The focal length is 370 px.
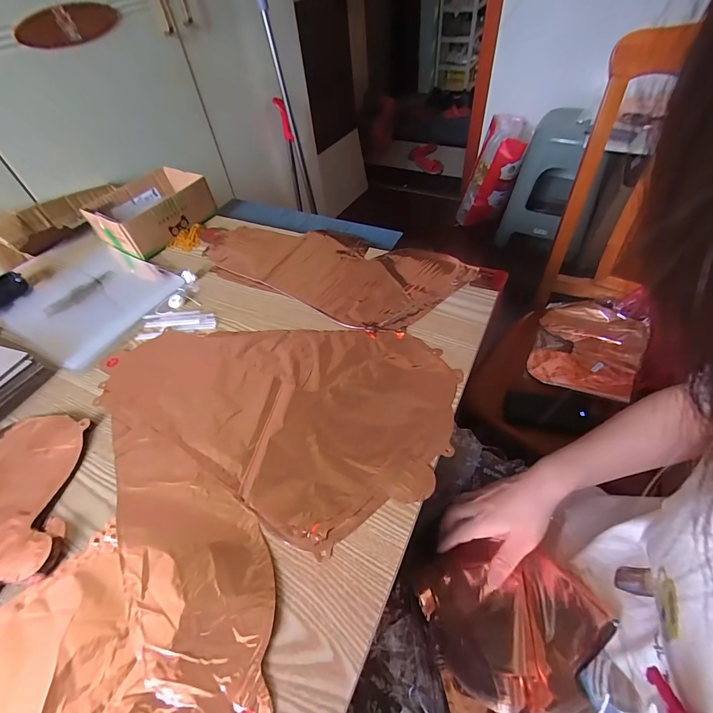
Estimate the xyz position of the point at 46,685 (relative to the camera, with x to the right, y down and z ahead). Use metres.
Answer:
(-0.241, 0.256, 0.284)

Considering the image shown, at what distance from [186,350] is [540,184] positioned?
7.651 feet

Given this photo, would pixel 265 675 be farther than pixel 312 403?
No

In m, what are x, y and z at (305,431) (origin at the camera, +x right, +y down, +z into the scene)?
(-0.055, 0.082, 0.396)

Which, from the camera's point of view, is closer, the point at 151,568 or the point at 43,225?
the point at 151,568

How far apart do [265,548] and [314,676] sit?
0.102 metres

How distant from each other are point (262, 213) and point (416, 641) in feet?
2.474

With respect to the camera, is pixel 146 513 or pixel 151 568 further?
pixel 146 513

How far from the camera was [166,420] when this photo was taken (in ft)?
1.411

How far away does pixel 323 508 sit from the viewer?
1.139ft

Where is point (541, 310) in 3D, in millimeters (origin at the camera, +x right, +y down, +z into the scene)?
(509, -126, 1005)

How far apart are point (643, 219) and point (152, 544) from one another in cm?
110.4

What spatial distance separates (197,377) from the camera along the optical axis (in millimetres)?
471

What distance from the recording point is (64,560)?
34.2 cm

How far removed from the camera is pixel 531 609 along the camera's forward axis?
1.149ft

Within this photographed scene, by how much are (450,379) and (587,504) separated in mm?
216

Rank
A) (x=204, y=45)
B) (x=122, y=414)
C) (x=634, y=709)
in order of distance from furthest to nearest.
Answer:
(x=204, y=45) > (x=122, y=414) > (x=634, y=709)

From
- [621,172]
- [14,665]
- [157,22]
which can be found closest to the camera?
[14,665]

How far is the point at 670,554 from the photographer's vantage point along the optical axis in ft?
0.757

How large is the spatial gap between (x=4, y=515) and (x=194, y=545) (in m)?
0.211

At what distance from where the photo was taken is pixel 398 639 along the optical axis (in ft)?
1.274

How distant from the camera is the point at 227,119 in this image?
127.4cm

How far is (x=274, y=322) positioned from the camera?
0.525 metres
